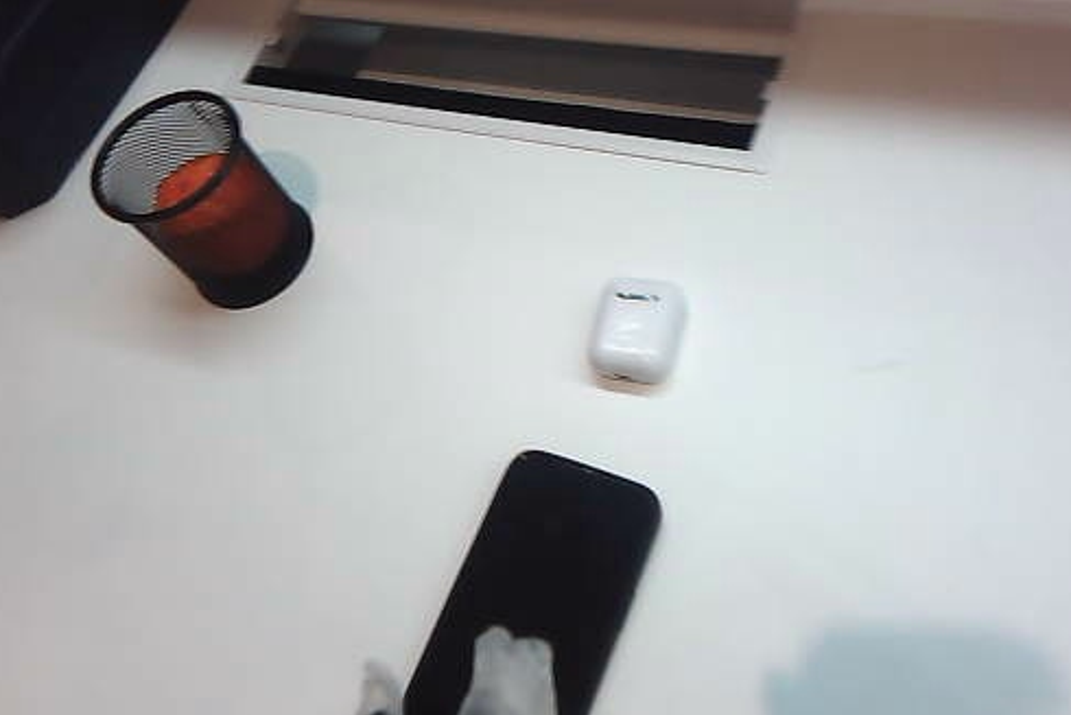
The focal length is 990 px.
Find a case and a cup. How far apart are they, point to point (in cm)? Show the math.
Case: pixel (639, 326), depth ~ 50.3 cm
Cup: pixel (199, 195), depth ~ 53.4 cm
Difference across the image ~ 24.3 cm
Depth difference = 53.4 - 50.3 = 3.1 cm
Straight-line distance = sqrt(difference across the image**2 + depth difference**2) = sqrt(24.3**2 + 3.1**2) = 24.5 cm
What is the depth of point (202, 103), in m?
0.568
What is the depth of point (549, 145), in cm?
60.7
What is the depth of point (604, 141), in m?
0.597
